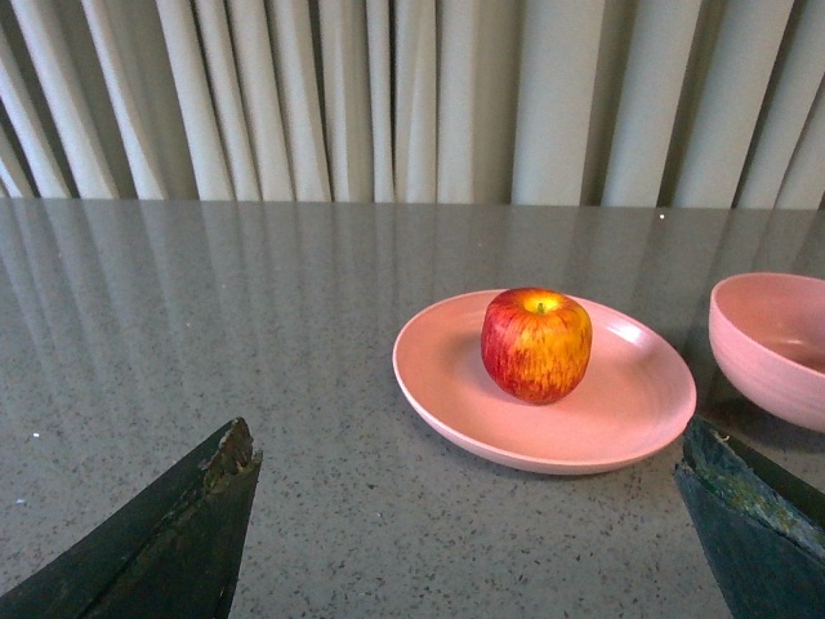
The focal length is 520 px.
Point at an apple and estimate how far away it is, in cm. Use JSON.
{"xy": [538, 343], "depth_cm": 30.4}
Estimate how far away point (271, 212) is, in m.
0.705
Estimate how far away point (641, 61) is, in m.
0.634
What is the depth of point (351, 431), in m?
0.320
